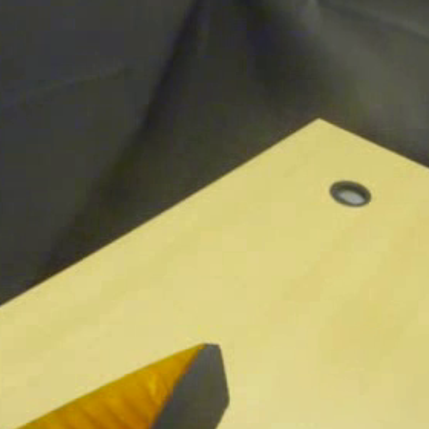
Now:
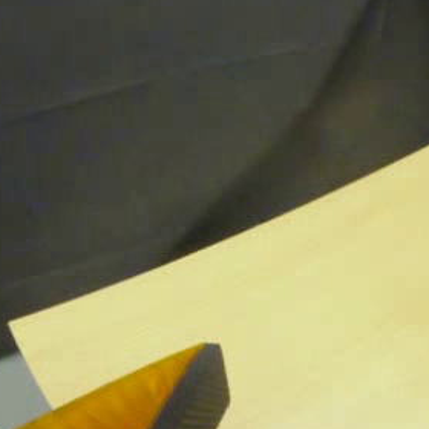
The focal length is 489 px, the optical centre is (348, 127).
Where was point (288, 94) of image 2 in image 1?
[112, 117]
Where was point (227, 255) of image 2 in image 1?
[41, 300]
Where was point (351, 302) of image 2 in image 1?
[176, 340]
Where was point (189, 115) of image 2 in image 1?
[9, 150]
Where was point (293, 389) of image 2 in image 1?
out of view
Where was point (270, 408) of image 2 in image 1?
out of view
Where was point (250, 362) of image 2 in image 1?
hidden
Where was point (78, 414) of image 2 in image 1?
on the gripper
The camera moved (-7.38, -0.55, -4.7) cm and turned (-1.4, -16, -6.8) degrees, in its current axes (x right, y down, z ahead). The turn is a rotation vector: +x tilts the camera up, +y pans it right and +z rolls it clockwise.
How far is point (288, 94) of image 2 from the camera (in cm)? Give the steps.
Match in image 1: (112, 117)
Lens distortion: too large to triangulate
Estimated depth ≈ 107.3 cm
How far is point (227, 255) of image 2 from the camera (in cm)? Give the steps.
Match in image 1: (41, 300)
Lens distortion: too large to triangulate
Estimated depth ≈ 52.5 cm
